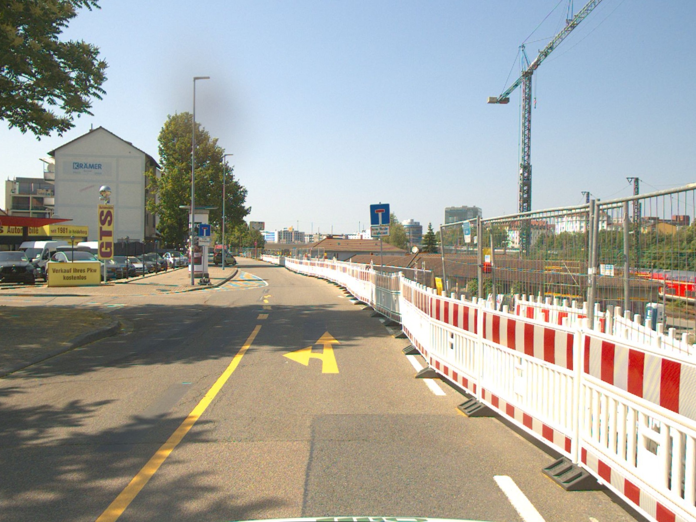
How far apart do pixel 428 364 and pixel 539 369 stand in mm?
4502

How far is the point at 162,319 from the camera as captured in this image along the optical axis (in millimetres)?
17705

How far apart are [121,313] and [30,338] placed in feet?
21.1

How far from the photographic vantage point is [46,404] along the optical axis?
7.79m

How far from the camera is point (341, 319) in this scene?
17.1 m

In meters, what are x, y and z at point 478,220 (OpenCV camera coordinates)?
(1.79, -0.54, 9.72)

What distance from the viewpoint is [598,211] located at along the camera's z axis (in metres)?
6.06

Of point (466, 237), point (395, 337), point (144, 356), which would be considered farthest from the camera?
point (395, 337)

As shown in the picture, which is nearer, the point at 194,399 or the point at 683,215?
the point at 683,215

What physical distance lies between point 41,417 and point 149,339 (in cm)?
680

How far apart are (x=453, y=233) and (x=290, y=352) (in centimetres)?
326

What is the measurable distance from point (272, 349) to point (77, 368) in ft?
10.3

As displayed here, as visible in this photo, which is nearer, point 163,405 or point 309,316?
point 163,405

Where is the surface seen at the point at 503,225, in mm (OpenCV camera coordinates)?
(1932, -415, 8770)

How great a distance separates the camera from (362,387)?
846 cm

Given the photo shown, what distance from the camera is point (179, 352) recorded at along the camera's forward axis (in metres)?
11.9

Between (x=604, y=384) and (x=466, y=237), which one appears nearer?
(x=604, y=384)

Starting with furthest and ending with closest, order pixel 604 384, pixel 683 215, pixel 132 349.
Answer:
pixel 132 349 > pixel 604 384 > pixel 683 215

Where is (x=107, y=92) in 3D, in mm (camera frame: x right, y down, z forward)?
(-6322, -4214, 18291)

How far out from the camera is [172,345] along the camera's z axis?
12.7 metres

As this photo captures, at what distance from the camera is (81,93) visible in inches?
747

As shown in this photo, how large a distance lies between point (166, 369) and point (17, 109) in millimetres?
11605

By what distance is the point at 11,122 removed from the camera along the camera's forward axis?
736 inches
